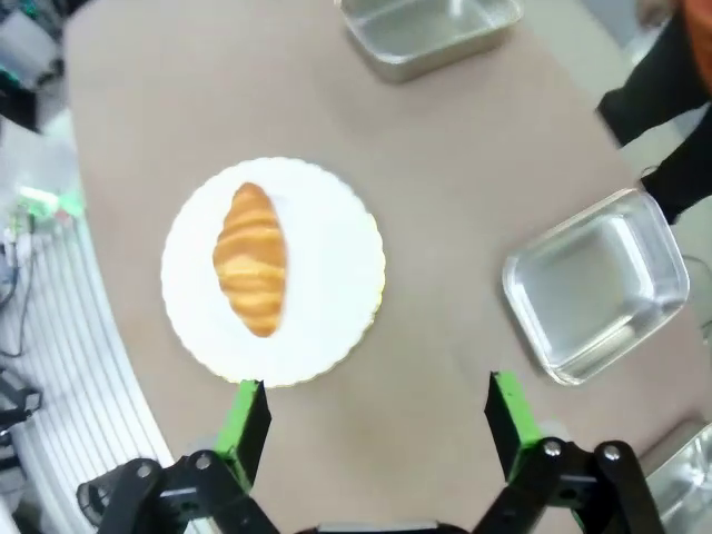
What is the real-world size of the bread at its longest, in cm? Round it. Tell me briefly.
Looks like 14 cm.
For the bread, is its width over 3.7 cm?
yes
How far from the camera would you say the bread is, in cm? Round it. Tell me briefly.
Close to 34 cm.
